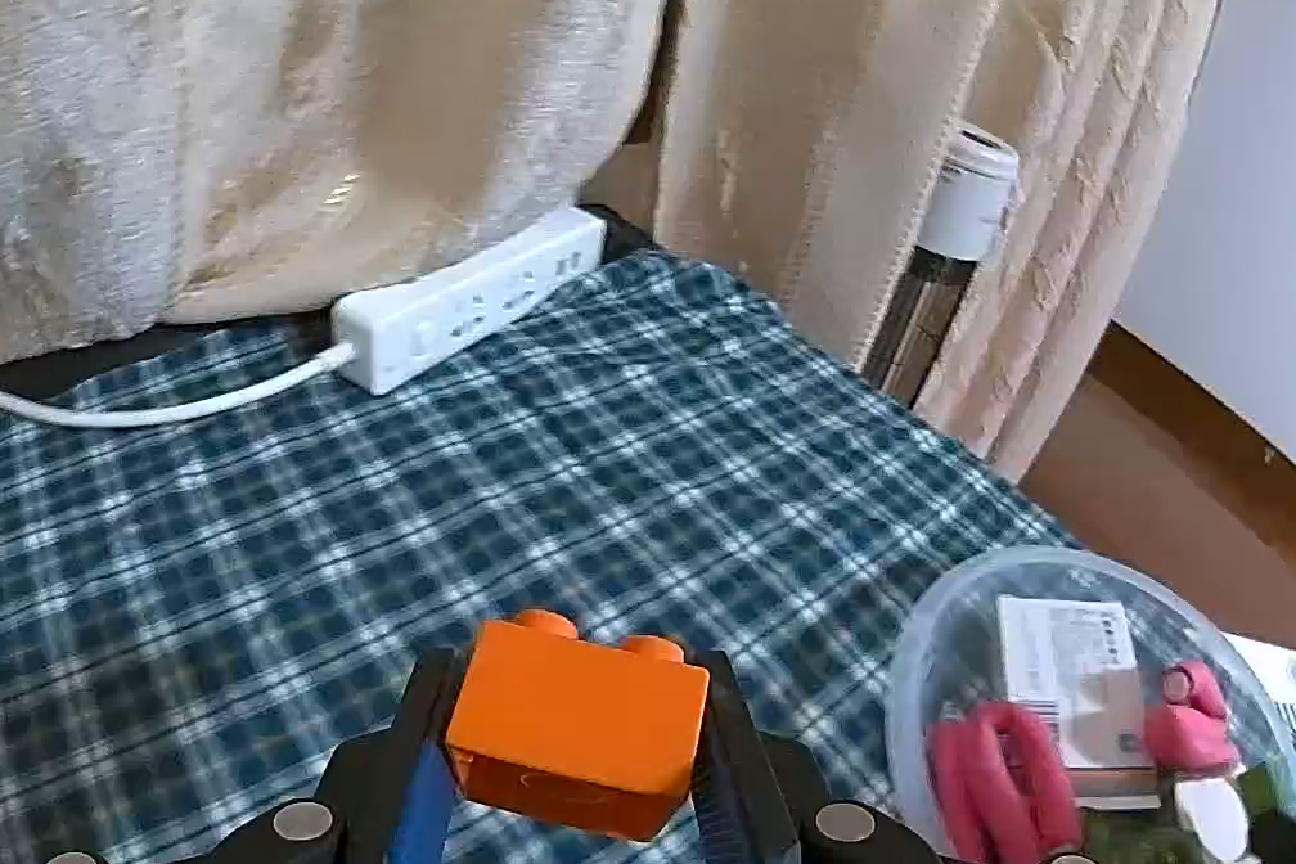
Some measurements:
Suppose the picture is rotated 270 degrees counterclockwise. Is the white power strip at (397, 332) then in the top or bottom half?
top

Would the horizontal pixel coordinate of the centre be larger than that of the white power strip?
yes

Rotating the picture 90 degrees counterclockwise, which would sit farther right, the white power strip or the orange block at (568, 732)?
the orange block

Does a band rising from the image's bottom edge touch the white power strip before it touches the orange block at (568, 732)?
no

